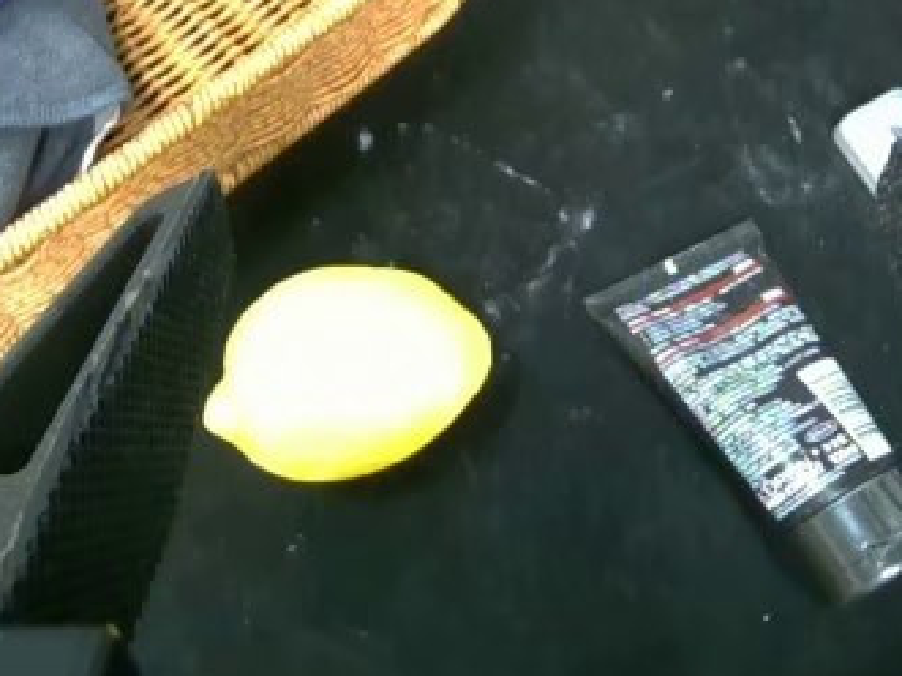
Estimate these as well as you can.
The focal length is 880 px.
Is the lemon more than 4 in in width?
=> No
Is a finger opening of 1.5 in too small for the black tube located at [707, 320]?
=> Yes
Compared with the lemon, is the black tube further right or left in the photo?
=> Right
